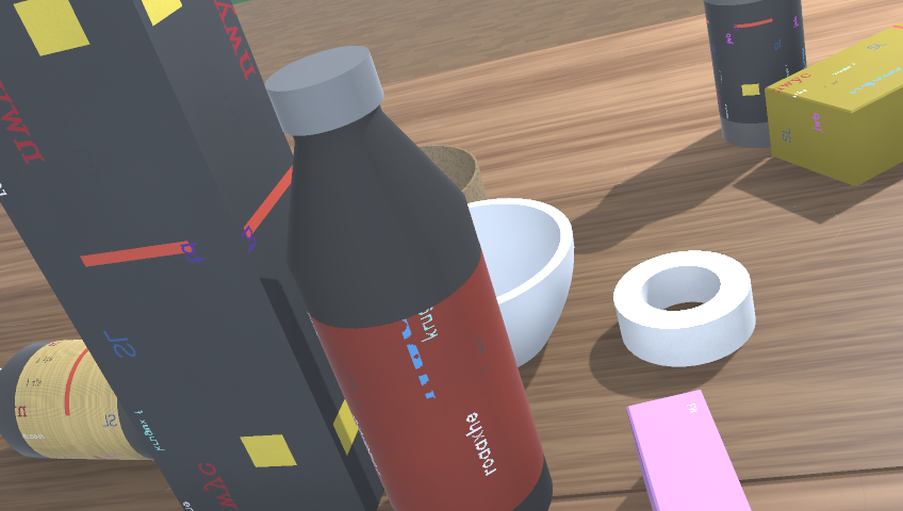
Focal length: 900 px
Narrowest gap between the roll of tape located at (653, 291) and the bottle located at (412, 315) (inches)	2.5
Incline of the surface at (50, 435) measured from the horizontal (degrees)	85
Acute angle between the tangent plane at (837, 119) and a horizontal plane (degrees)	90
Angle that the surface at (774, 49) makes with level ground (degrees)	90
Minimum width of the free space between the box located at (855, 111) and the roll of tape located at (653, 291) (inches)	3.8
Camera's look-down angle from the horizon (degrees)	29
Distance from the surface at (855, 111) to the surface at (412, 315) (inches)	10.4
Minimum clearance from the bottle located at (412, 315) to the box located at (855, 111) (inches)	8.5
